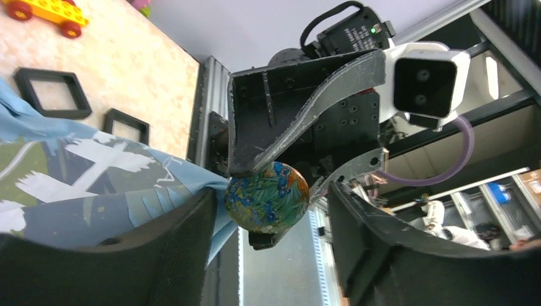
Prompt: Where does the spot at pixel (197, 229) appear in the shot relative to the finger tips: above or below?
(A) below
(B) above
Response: (A) below

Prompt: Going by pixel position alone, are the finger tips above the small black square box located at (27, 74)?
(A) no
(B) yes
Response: (A) no

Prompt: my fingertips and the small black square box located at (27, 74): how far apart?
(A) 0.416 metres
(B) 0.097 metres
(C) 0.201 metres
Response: (A) 0.416 metres

